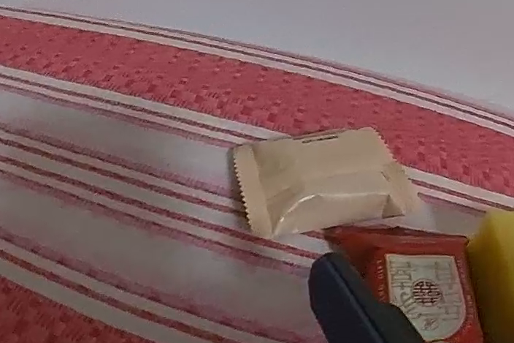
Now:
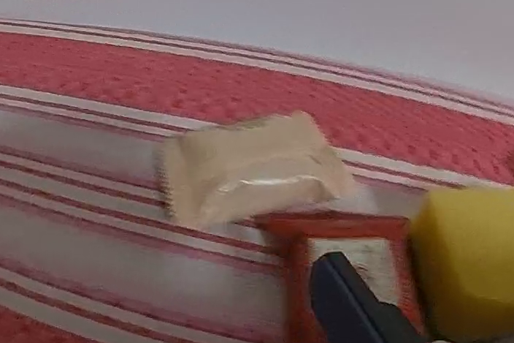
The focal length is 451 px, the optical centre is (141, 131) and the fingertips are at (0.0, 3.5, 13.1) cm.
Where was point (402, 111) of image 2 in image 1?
[459, 132]
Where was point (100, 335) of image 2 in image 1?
[139, 329]
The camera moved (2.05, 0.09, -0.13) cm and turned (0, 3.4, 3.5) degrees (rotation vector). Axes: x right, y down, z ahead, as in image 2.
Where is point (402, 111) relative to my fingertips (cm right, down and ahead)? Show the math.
Match in image 1: (459, 132)
Lens distortion: too large to triangulate
Estimated depth: about 21.6 cm
Right of the camera: about 14.2 cm
Down from the camera: about -1.1 cm
Offset = (right, down, depth) - fingertips = (14.2, -1.1, 21.6) - (0.0, 3.5, 13.1) = (14.2, -4.6, 8.5) cm
Would the fingertips close on that exact spot? no
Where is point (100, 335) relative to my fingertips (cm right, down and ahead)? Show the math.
Match in image 1: (139, 329)
Lens distortion: too large to triangulate
Estimated depth: about 14.5 cm
Right of the camera: about -1.4 cm
Down from the camera: about 7.1 cm
Offset = (right, down, depth) - fingertips = (-1.4, 7.1, 14.5) - (0.0, 3.5, 13.1) = (-1.4, 3.6, 1.4) cm
Would the fingertips close on that exact spot? no
